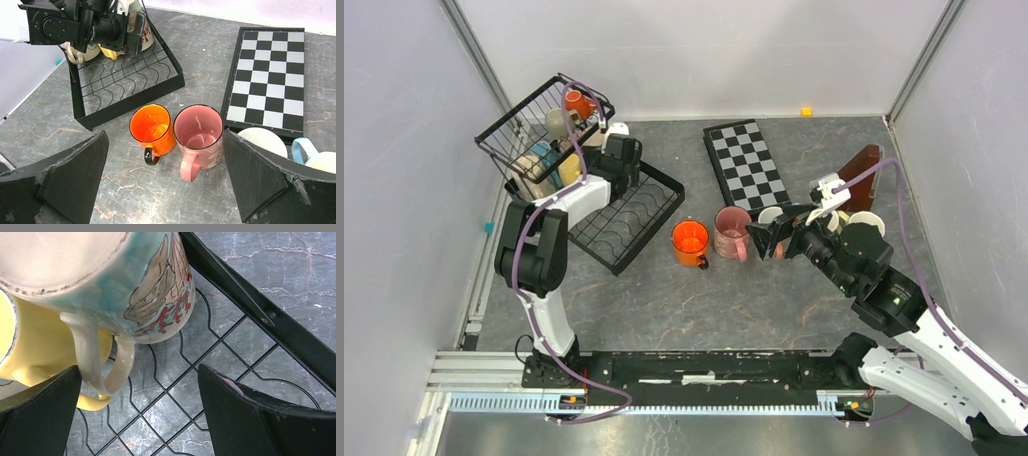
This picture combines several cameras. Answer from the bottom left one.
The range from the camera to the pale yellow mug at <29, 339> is 0.122 metres.
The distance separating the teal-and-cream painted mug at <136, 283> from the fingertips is 0.082 metres.
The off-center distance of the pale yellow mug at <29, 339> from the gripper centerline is 0.066 metres left.
